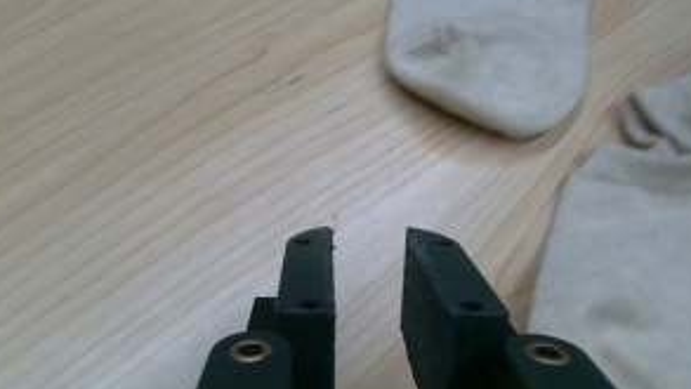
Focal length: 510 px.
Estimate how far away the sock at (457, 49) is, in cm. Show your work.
Physical span ≈ 8.2 cm
Opposite edges: (385, 49), (586, 49)
Span in the image = 586 - 385 = 201 px
Depth = focal length × physical span / span in the image = 510 × 8.2 / 201 = 20.8 cm
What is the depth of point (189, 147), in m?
0.176
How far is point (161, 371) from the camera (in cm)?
13.6
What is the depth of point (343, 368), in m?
0.138
